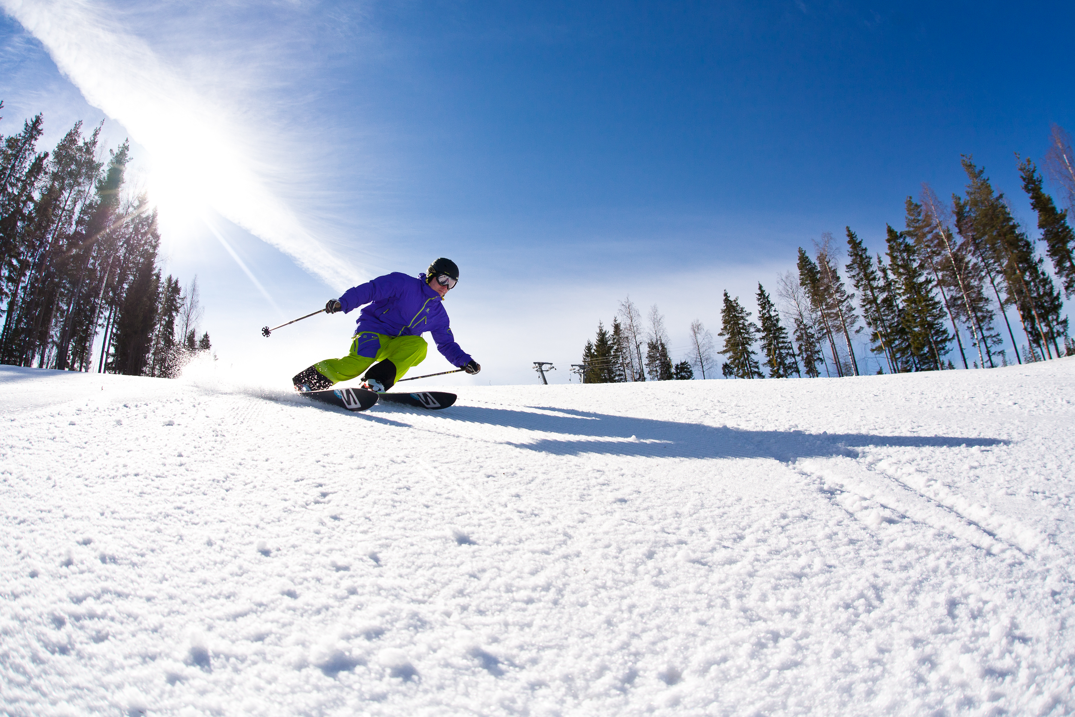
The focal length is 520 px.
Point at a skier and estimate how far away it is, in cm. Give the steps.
Position in the image: (390, 330)
Edges: (300, 390), (457, 281)
Size in pixels = √((457 - 300)² + (390 - 281)²) = 191 px
Physical size ≈ 138.6 cm
Depth = focal length × physical size / size in pixels = 520 × 138.6 / 191 = 377.3 cm
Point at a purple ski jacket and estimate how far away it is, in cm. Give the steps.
Position in the image: (404, 312)
Edges: (351, 287), (470, 356)
Size in pixels = √((470 - 351)² + (356 - 287)²) = 138 px
Physical size ≈ 100.0 cm
Depth = focal length × physical size / size in pixels = 520 × 100.0 / 138 = 376.8 cm
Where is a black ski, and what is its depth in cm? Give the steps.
Position in the image: (420, 399)
Edges: (377, 398), (455, 400)
Size in pixels = √((455 - 377)² + (400 - 398)²) = 78 px
Physical size ≈ 53.7 cm
Depth = focal length × physical size / size in pixels = 520 × 53.7 / 78 = 358.0 cm
